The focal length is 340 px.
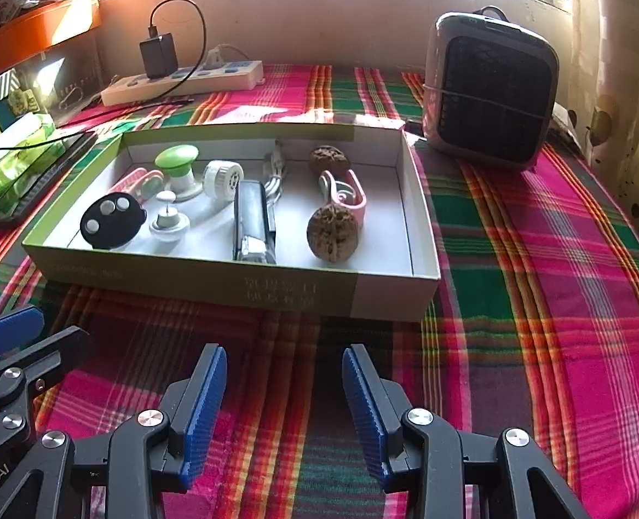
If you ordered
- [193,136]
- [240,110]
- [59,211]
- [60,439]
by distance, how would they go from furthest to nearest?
[240,110] → [193,136] → [59,211] → [60,439]

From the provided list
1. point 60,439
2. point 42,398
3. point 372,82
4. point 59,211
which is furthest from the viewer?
point 372,82

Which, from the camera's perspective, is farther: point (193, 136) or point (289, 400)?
point (193, 136)

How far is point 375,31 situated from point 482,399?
538 millimetres

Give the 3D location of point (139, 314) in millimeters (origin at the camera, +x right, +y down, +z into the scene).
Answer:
(-98, 30, 164)

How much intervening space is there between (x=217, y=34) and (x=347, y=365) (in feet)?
1.935

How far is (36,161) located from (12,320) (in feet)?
0.982

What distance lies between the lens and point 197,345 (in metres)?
0.154

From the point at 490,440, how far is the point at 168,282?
155mm

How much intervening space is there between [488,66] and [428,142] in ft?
0.311

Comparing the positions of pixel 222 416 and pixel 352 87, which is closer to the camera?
pixel 222 416

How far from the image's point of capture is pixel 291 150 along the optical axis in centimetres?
25.4

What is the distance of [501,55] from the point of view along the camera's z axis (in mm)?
200

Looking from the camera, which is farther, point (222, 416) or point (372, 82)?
point (372, 82)

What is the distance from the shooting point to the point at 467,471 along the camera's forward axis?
0.065 m

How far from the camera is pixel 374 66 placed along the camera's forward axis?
0.496m

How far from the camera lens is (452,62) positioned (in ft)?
0.723

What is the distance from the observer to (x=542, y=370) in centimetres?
14.5

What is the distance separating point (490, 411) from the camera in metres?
0.133

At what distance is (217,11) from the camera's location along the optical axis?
17.50 inches

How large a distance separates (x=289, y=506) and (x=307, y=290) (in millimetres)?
94

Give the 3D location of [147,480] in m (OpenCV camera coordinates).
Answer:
(-0.034, 0.045, 0.051)

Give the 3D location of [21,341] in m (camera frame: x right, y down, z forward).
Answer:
(-0.145, 0.040, 0.114)
